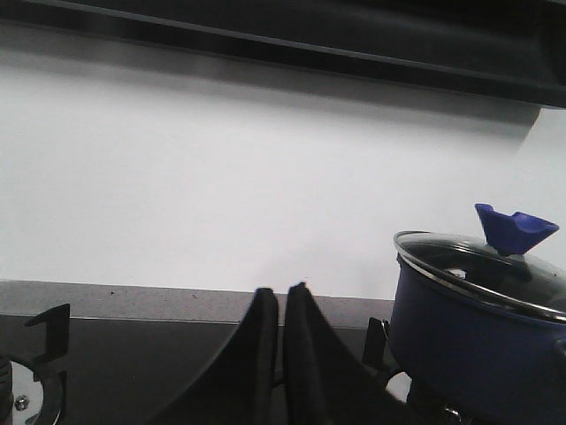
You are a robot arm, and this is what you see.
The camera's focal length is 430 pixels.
(1) From the camera, how far is point (489,216)?
Solution: 34cm
(2) From the camera, how far is point (27,190)?
Solution: 52cm
(3) From the camera, how far is point (35,97)?
Solution: 50cm
(4) From the camera, how far is point (418,82)?
Solution: 52cm
(5) From the camera, how far is point (262,192)?
Solution: 58cm
